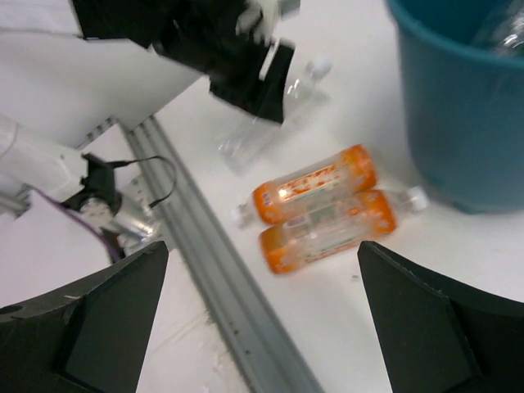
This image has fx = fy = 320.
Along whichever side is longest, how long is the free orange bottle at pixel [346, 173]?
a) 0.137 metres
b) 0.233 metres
b)
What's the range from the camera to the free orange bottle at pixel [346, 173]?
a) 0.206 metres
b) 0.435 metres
b)
